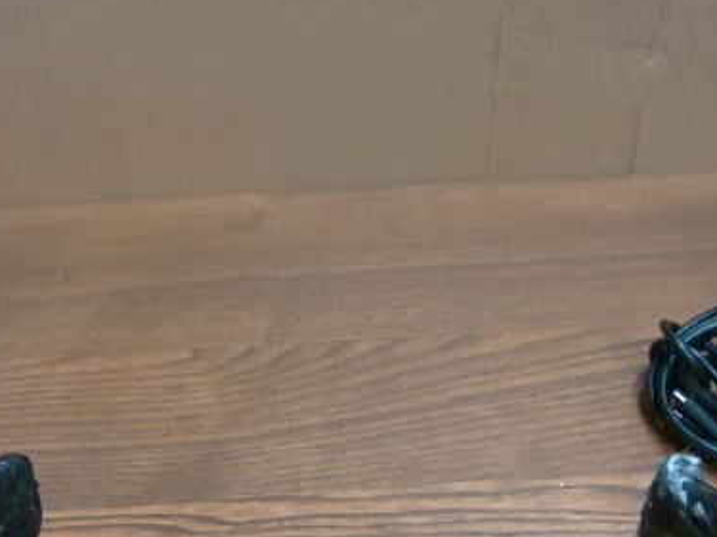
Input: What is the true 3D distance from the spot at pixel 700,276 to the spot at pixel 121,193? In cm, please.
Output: 51.9
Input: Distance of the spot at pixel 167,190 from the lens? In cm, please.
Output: 61.7
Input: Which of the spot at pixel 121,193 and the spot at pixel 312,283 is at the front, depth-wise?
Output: spot at pixel 312,283
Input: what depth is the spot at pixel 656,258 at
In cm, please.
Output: 48.0
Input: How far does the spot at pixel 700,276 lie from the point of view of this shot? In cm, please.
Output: 45.6
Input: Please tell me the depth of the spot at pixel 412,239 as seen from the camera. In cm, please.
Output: 52.0
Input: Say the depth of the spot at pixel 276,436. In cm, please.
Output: 33.3
